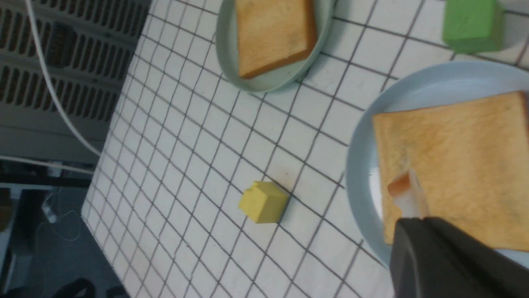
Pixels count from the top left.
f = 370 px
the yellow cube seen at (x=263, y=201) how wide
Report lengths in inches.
2.0 in
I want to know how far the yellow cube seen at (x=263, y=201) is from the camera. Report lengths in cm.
40.5 cm
